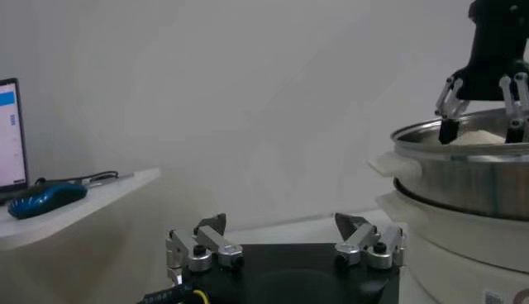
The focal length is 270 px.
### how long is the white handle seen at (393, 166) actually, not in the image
0.063 m.

